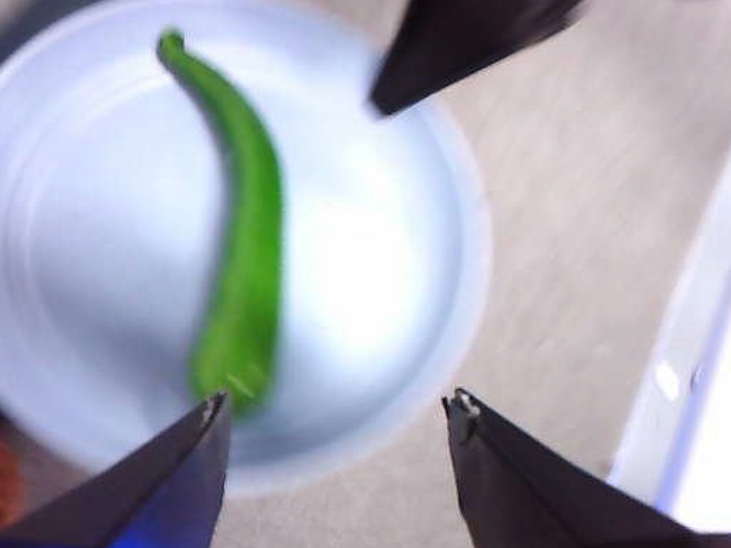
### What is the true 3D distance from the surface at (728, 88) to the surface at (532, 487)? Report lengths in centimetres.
They're about 45.6cm apart.

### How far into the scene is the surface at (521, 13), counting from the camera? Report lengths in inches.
About 9.4in.

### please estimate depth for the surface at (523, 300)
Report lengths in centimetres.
It's roughly 37.3cm from the lens.

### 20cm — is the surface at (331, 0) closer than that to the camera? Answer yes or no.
no

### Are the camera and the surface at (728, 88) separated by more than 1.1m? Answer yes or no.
no

